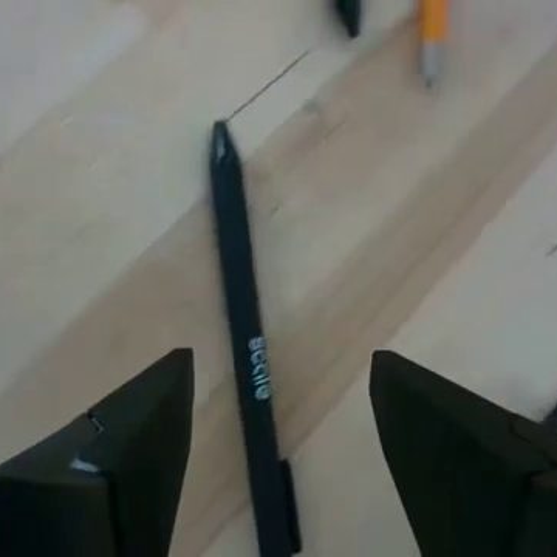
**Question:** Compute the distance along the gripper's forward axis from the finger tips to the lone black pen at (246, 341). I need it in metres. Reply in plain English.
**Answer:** Ignoring sideways offset, the lone black pen at (246, 341) is ahead of the fingertips along the gripper's axis by 0.031 m.

